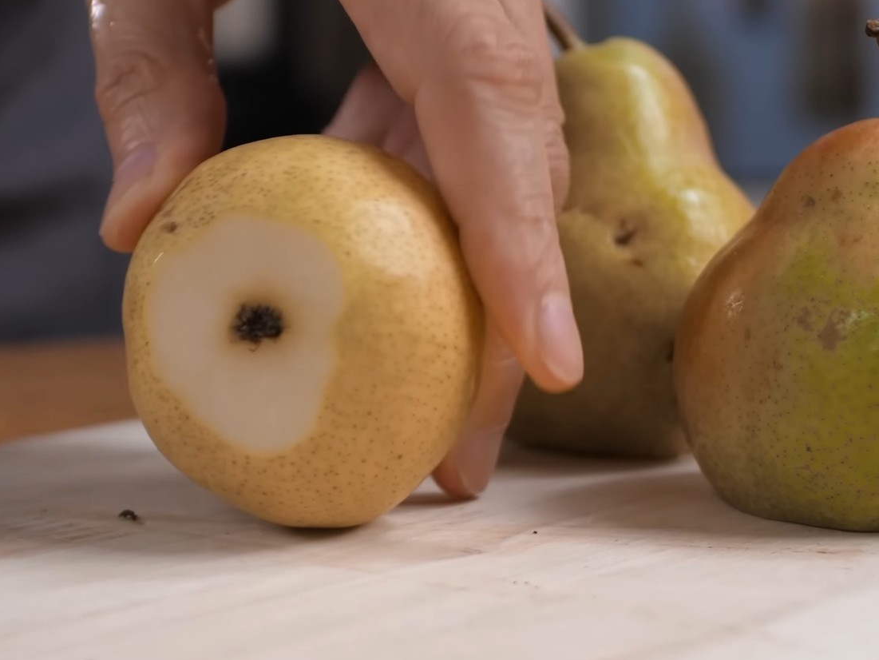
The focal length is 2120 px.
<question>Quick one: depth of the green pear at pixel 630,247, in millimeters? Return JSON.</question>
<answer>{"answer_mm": 476}</answer>
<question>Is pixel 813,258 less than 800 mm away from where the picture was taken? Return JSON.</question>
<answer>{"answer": true}</answer>
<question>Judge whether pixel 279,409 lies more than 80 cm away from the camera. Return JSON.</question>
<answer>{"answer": false}</answer>
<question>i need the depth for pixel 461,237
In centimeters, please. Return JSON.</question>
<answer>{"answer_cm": 41.1}</answer>
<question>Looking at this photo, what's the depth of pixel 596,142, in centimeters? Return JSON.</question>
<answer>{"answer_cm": 49.3}</answer>
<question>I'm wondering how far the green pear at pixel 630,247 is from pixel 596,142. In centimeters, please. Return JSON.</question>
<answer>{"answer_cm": 3.1}</answer>
